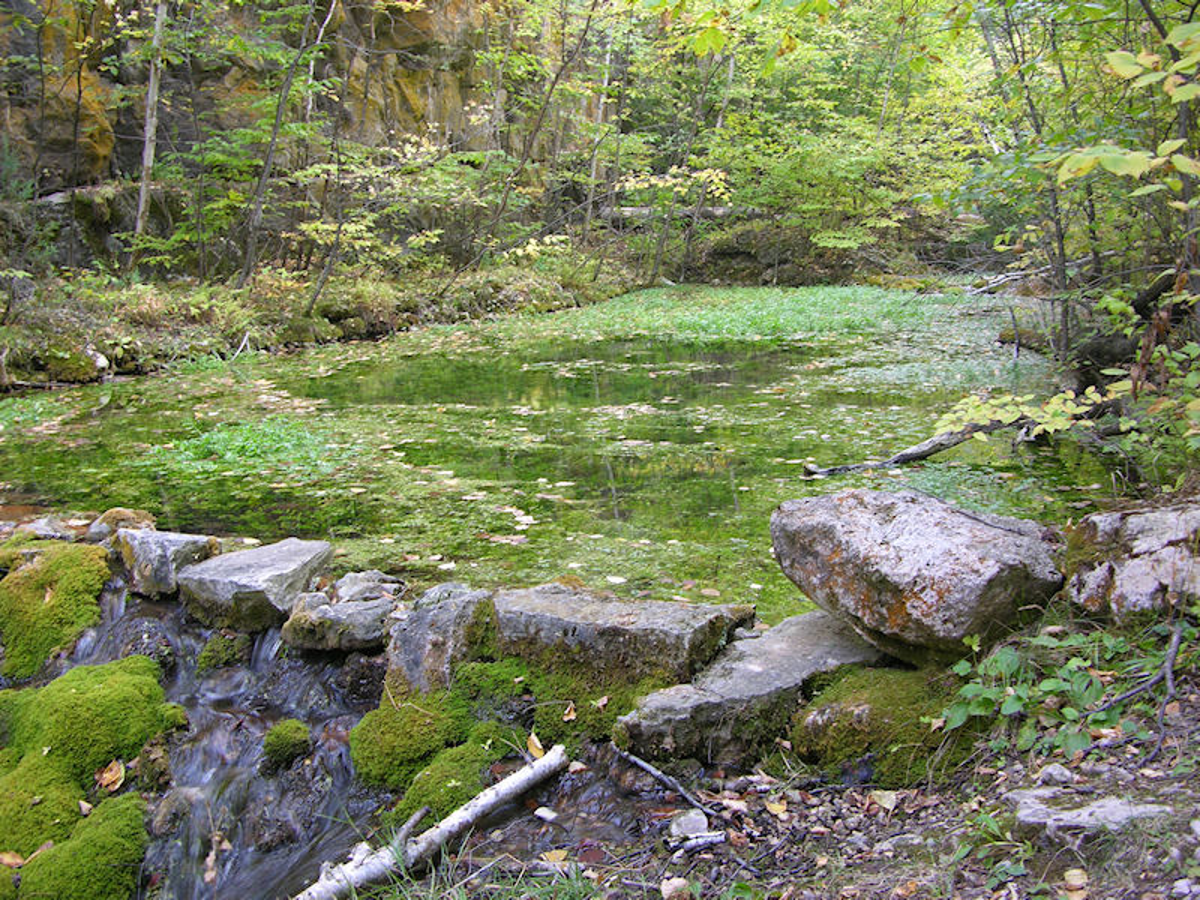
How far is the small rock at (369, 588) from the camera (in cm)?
417.0
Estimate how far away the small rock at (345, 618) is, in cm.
354.2
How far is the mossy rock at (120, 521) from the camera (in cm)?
498.0
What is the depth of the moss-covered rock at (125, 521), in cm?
498.0
